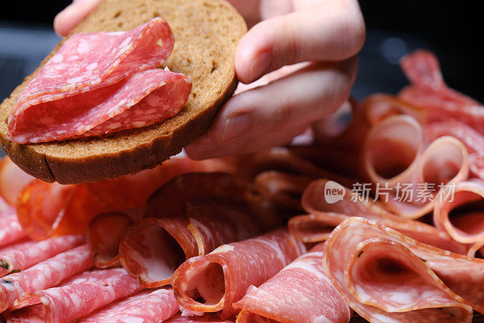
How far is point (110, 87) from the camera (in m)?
0.388
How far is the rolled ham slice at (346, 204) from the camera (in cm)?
43.8
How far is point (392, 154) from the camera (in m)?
0.472
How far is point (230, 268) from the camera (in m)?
0.397
